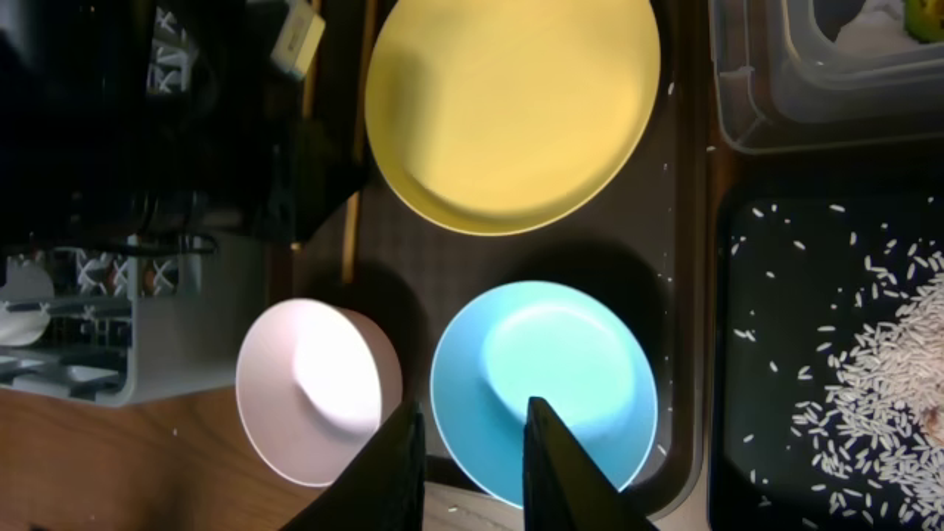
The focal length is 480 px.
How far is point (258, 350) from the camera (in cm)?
33.2
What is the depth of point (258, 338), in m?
0.326
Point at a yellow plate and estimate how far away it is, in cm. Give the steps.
Location: (512, 81)
Endpoints: (366, 117), (648, 117)
Span in the image = 648 - 366 = 282 px
Real span ≈ 17.9 cm
Depth = focal length × real span / span in the image = 480 × 17.9 / 282 = 30.5 cm
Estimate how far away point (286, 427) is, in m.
0.344
